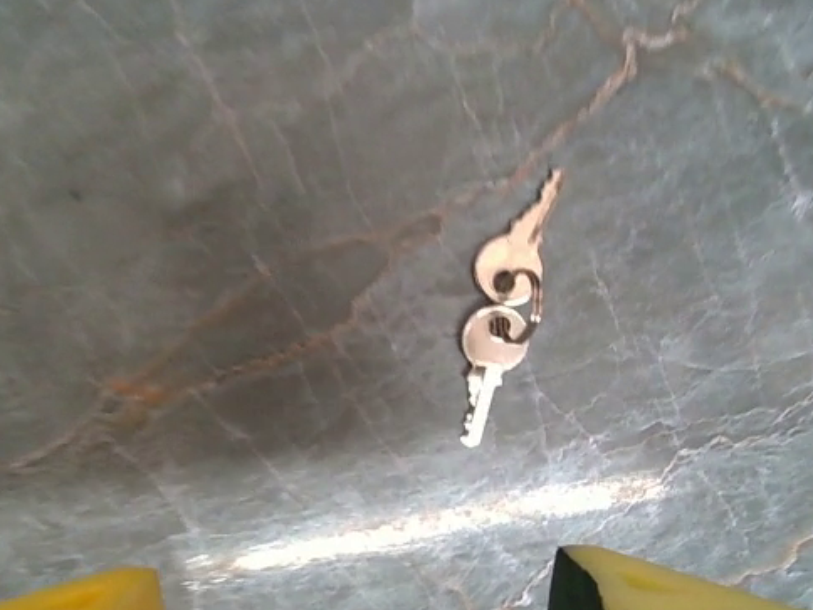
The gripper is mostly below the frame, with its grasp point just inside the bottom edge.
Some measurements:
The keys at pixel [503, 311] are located 6.9 centimetres from the end effector's fingertips.
